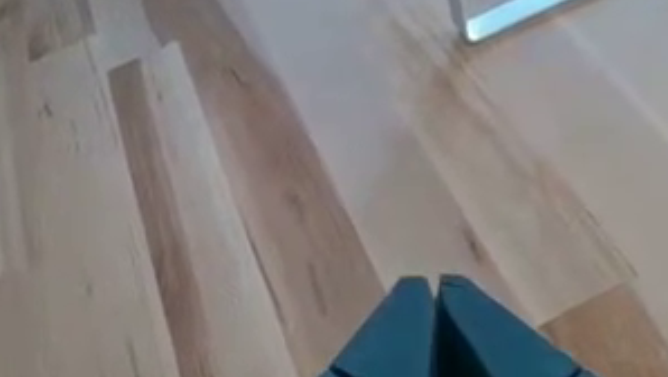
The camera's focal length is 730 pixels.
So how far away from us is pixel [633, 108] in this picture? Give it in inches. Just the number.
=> 12.4
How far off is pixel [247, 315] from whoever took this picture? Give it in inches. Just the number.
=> 11.9
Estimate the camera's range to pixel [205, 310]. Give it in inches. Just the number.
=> 12.1
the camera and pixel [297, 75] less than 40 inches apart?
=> yes
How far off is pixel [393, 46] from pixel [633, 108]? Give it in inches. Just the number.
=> 4.9
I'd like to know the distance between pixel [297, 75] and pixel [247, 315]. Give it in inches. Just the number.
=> 5.4
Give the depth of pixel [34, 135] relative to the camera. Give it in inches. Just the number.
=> 15.9
